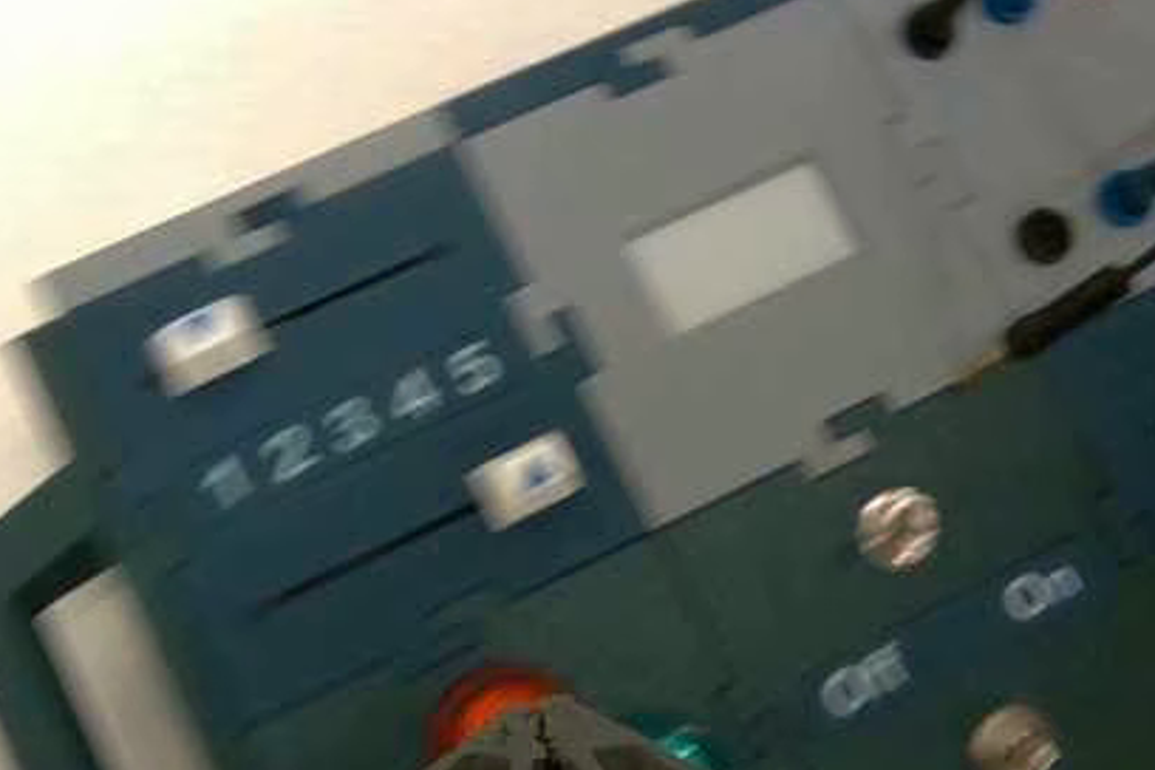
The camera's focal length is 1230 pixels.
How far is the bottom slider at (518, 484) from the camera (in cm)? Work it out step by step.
Actual size: about 2.4 cm
Edges: (479, 505), (574, 455)
Size in pixels = sqrt((574 - 479)^2 + (505 - 455)^2) = 107 px
Distance = focal length * actual size / size in pixels = 1230 * 2.4 / 107 = 27.6 cm
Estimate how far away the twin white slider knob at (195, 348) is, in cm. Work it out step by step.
Actual size: about 2.4 cm
Edges: (154, 367), (258, 321)
Size in pixels = sqrt((258 - 154)^2 + (367 - 321)^2) = 114 px
Distance = focal length * actual size / size in pixels = 1230 * 2.4 / 114 = 25.9 cm
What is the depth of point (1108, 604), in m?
0.274
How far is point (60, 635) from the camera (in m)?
0.319
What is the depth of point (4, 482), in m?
0.351
